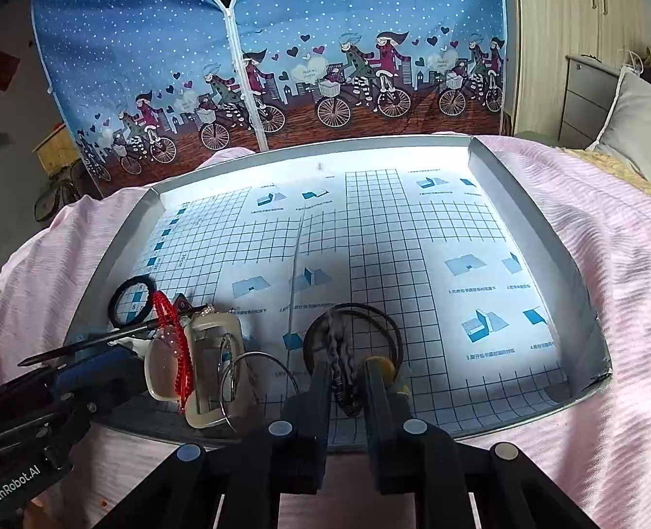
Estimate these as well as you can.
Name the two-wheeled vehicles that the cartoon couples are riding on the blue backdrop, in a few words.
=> Bicycles
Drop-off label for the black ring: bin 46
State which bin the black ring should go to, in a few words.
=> Bin 46
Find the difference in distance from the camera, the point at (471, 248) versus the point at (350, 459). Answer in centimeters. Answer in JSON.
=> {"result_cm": 7.3}
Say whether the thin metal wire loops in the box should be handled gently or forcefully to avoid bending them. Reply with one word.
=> Gently
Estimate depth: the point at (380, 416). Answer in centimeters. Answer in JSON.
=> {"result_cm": 8.0}
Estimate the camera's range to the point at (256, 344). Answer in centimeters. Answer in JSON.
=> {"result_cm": 16.9}
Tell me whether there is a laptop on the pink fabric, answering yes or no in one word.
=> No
